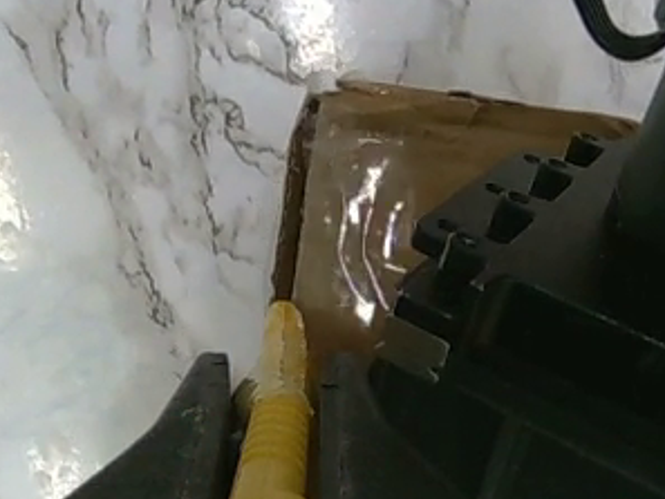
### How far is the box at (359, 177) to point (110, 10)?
About 10.0 cm, straight-line.

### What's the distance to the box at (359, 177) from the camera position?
Somewhere near 21.6 cm.

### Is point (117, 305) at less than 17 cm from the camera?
no

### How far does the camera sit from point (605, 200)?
Looks like 13.6 cm.

